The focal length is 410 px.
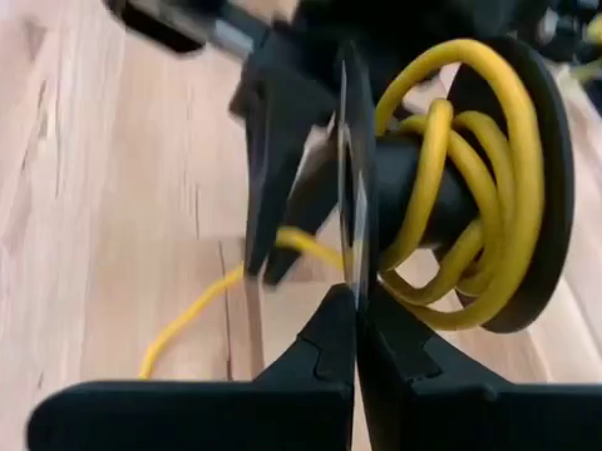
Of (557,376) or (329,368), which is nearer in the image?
(329,368)

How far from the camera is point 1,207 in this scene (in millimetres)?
225

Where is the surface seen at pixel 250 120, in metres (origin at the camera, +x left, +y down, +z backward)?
(0.022, -0.045, -0.177)

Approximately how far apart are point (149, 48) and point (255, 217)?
0.224 m

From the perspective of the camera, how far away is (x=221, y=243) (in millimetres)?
242

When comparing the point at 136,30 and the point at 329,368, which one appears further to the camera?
the point at 136,30

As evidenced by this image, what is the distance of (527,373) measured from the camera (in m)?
0.241

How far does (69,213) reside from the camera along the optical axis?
0.232 m

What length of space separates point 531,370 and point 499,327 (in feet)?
0.578

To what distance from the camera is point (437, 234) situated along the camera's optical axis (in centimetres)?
10.6

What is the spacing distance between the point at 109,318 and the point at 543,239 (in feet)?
0.647

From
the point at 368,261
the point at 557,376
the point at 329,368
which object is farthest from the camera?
the point at 557,376

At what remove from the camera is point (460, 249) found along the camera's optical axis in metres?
0.104

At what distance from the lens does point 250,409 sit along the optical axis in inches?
1.36

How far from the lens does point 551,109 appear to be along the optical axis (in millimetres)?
89

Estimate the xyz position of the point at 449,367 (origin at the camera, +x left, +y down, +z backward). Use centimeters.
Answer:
(-2.3, 2.2, -6.1)

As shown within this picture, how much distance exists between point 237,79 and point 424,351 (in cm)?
29.0
